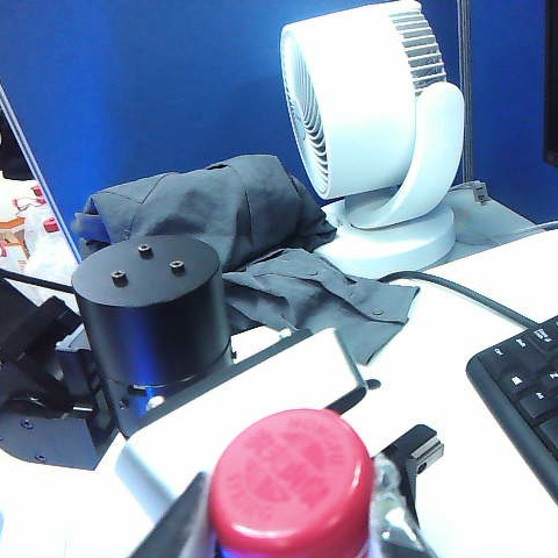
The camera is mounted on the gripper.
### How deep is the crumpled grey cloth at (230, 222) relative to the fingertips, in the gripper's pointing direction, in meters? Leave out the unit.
0.404

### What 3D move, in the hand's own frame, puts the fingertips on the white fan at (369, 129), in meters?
0.027 right / 0.062 down / 0.445 forward

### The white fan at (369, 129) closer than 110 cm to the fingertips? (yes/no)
yes

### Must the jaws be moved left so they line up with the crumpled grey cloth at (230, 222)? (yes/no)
yes

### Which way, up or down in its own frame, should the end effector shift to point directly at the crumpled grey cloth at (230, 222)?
down

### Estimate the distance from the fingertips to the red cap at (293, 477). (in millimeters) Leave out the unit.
6

